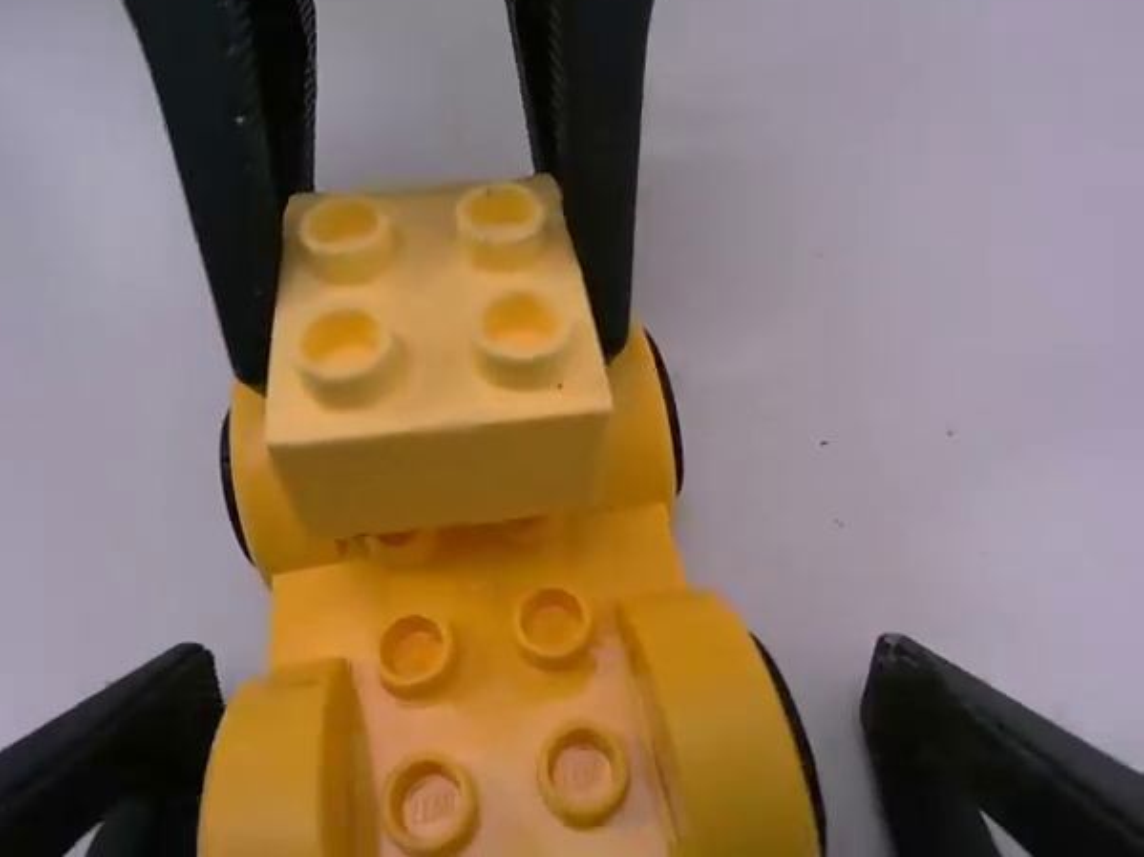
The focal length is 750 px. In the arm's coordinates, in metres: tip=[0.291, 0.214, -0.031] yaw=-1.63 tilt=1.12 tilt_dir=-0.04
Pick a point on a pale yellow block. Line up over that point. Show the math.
Pale yellow block: at (440, 333)
Where the gripper would land: (540, 682)
Gap right in the picture: about -0.007 m
Gap up in the picture: about 0.022 m
Picture right, in the arm's axes = (cos(yaw), sin(yaw)) = (cos(-1.63), sin(-1.63)) = (-0.059, -0.998)
Picture up, in the arm's axes = (-sin(yaw), cos(yaw)) = (0.998, -0.059)
Move = gap right * picture right + gap up * picture up = -0.007 * (-0.059, -0.998) + 0.022 * (0.998, -0.059) = (0.022, 0.006) m
Target = tip + move = (0.291, 0.214) + (0.022, 0.006) = (0.313, 0.220) m
Distance to move = sqrt(0.022^2 + 0.006^2) = 0.023 m
Lined up already (within 0.02 m)? 0.023 >= 0.02, so no
